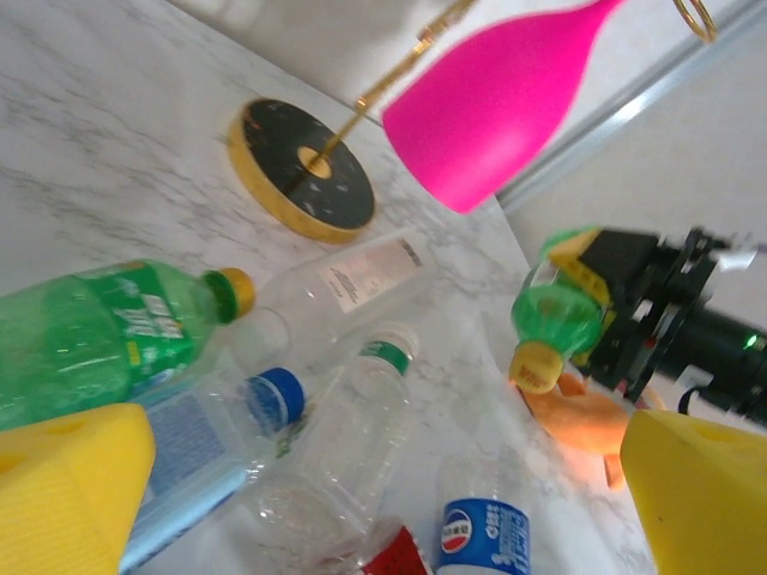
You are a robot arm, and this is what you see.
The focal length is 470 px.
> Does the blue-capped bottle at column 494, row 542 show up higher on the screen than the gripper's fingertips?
no
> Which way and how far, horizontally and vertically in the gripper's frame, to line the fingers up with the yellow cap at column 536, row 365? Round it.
9 cm right; 12 cm down
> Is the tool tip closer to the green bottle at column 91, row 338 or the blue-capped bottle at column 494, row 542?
the green bottle
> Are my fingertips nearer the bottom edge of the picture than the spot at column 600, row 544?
no
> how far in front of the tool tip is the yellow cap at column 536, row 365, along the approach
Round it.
17 cm
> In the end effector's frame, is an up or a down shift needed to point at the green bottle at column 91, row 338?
down
